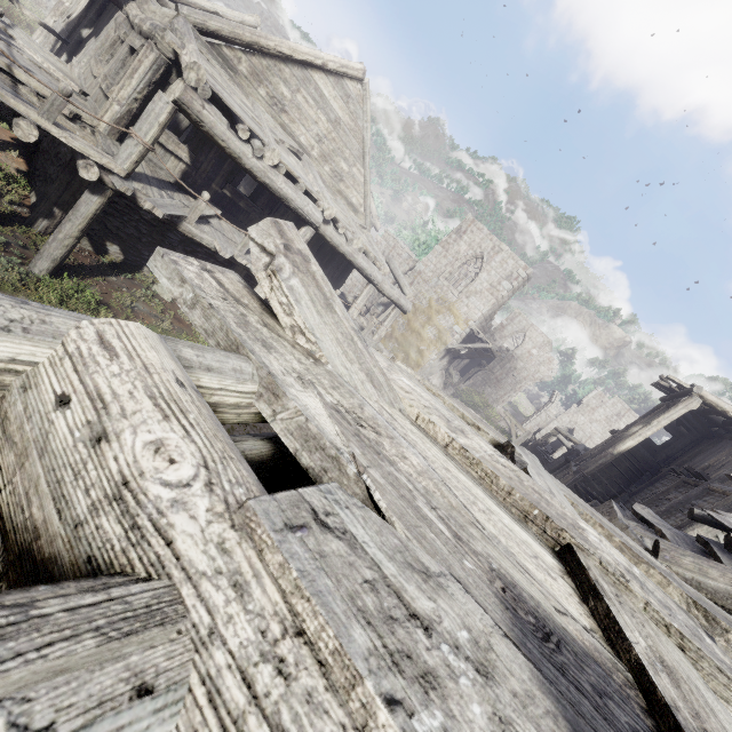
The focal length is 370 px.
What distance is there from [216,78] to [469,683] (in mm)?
11080

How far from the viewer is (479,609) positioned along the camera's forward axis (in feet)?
2.90

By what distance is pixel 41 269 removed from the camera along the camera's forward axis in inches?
308

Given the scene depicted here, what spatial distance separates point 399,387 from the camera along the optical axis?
240cm

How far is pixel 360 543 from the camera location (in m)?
0.81

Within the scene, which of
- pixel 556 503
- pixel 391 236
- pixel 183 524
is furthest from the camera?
pixel 391 236

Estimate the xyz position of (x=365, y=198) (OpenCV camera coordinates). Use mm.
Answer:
(-22, -6506, 14211)

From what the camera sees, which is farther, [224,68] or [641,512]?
[224,68]

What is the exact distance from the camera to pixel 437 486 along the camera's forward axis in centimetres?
145

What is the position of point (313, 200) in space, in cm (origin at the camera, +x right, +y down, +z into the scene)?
(-154, -490, 1085)

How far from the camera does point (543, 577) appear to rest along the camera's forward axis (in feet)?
4.52

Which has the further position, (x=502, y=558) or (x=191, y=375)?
(x=502, y=558)

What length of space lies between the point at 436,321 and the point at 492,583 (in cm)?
2533

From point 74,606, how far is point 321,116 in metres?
13.7

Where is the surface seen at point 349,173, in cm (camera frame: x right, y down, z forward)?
(-60, -694, 1319)

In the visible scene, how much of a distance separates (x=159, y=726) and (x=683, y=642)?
1.95 meters

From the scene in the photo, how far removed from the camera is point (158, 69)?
8.34 meters

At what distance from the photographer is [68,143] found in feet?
21.9

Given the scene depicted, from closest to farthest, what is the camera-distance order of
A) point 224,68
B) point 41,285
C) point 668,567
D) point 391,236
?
point 668,567 < point 41,285 < point 224,68 < point 391,236

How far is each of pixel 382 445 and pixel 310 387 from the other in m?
0.38

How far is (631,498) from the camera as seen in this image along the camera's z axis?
1596 cm

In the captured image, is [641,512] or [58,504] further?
[641,512]

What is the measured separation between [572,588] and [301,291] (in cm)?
183
